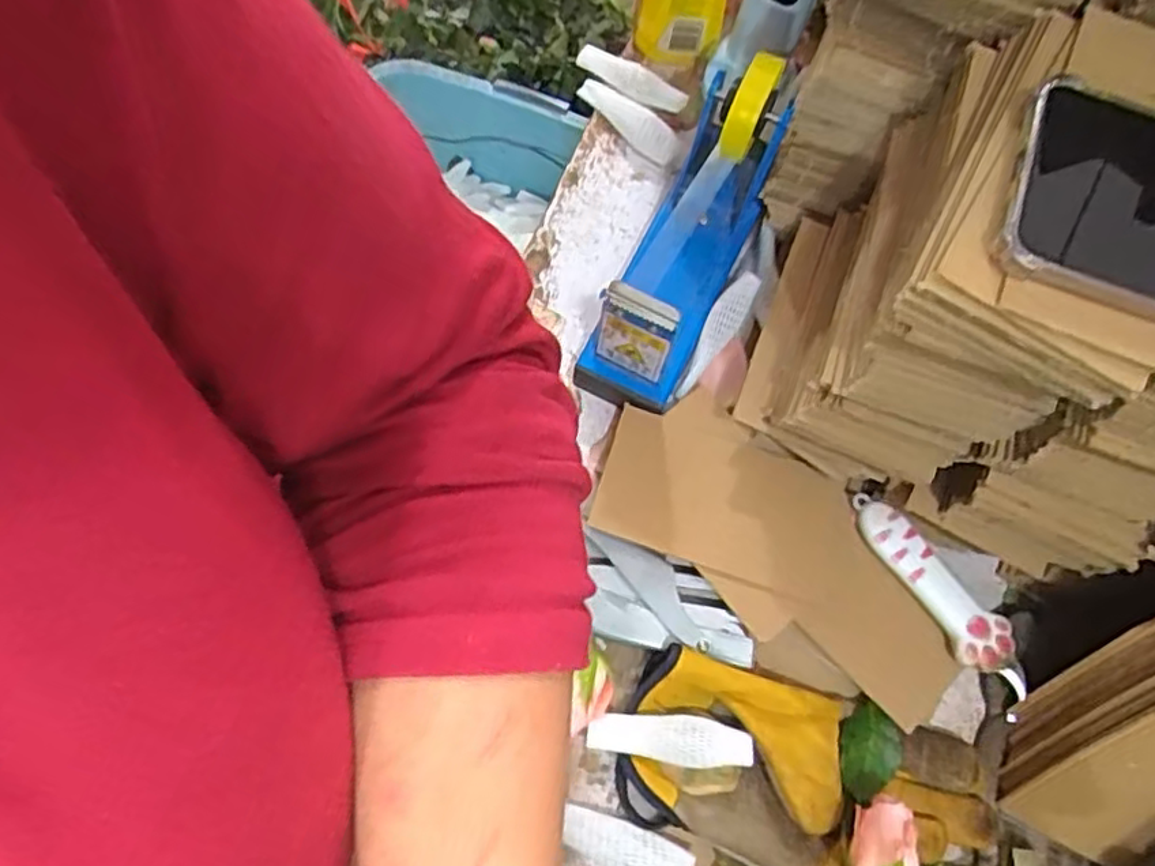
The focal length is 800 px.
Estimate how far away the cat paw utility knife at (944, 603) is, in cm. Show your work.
Opposite edges: (853, 508), (1024, 680)
Real size across the line of sight ≈ 14.0 cm
Size in pixels = √((1024 - 853)² + (680 - 508)²) = 243 px
Depth = focal length · real size / size in pixels = 800 · 14.0 / 243 = 46.1 cm
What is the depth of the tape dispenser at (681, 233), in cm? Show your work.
Opposite edges: (769, 53), (619, 404)
Real size across the line of sight ≈ 22.5 cm
Size in pixels = √((769 - 619)² + (404 - 53)²) = 382 px
Depth = focal length · real size / size in pixels = 800 · 22.5 / 382 = 47.1 cm
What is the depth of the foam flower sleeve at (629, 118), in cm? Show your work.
Opposite edges: (587, 79), (676, 162)
Real size across the line of sight ≈ 9.3 cm
Size in pixels = √((676 - 587)² + (162 - 79)²) = 122 px
Depth = focal length · real size / size in pixels = 800 · 9.3 / 122 = 61.0 cm
